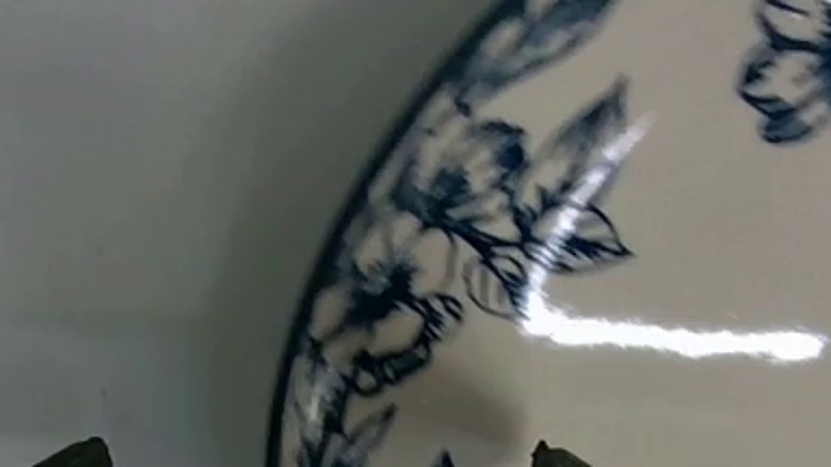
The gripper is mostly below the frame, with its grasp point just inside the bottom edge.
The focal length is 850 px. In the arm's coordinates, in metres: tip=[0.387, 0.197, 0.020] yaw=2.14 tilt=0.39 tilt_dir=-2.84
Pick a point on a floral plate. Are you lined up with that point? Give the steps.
Floral plate: at (700, 223)
Going straight down, the gripper lands at: (320, 465)
Gap right in the image ≈ 0.066 m
Gap up in the image ≈ 0.038 m
Image right, in the arm's axes = (cos(yaw), sin(yaw)) = (cos(2.14), sin(2.14)) = (-0.539, 0.842)
Image up, in the arm's axes = (-sin(yaw), cos(yaw)) = (-0.842, -0.539)
Move = gap right × image right + gap up × image up = 0.066 × (-0.539, 0.842) + 0.038 × (-0.842, -0.539) = (-0.068, 0.035) m
Target = tip + move = (0.387, 0.197) + (-0.068, 0.035) = (0.319, 0.232) m
Length of the move = √((-0.068)² + 0.035²) = 0.076 m
Lined up (within 0.02 m)? 0.076 ≥ 0.02, so no
